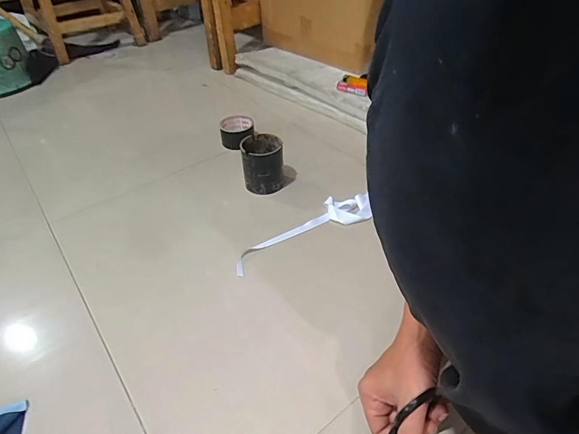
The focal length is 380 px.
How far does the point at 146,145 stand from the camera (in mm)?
1010

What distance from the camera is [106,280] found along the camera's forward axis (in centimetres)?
59.9

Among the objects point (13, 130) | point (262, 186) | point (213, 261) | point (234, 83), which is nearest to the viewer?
point (213, 261)

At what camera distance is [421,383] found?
14.96 inches

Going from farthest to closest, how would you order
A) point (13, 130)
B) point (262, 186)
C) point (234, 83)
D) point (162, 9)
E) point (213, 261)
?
point (162, 9) → point (234, 83) → point (13, 130) → point (262, 186) → point (213, 261)

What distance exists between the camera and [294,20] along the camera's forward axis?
3.789 feet

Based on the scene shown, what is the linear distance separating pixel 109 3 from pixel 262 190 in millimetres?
1082

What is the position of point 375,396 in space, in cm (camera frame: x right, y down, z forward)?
(9.3, 19.4, 41.1)

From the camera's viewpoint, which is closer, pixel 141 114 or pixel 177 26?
pixel 141 114

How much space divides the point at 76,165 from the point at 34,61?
432 mm

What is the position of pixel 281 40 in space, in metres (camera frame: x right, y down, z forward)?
(-0.025, -0.571, 1.234)

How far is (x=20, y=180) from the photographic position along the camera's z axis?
3.566 ft

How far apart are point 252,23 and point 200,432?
124.1 cm

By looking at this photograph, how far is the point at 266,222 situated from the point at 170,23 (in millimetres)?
1226

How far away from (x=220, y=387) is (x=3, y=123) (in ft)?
3.038

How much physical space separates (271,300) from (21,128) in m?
0.852

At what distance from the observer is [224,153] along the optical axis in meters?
0.892

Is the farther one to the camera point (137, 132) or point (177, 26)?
point (177, 26)

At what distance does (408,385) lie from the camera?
385mm

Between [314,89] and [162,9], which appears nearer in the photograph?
[314,89]

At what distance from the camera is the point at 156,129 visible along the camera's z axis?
3.359 feet

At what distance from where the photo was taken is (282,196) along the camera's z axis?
77.5 cm

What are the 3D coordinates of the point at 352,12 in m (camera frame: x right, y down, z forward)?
(0.164, -0.529, 0.988)
